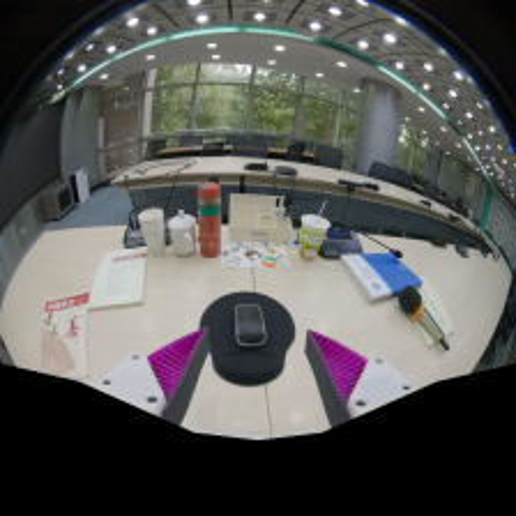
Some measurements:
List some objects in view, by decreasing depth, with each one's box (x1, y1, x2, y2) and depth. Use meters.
1. black microphone: [339, 180, 380, 191]; 1.667 m
2. beige box: [228, 193, 293, 244]; 0.722 m
3. colorful sticker sheet: [221, 242, 290, 270]; 0.643 m
4. blue and white book: [341, 253, 422, 302]; 0.580 m
5. green and white cup: [299, 214, 332, 260]; 0.568 m
6. white lidded mug: [168, 210, 196, 256]; 0.545 m
7. white cup: [138, 207, 166, 258]; 0.512 m
8. red thermos bottle: [198, 182, 221, 258]; 0.505 m
9. white paper notebook: [90, 246, 147, 309]; 0.490 m
10. black microphone: [399, 286, 449, 350]; 0.443 m
11. black mouse pad: [200, 293, 295, 385]; 0.338 m

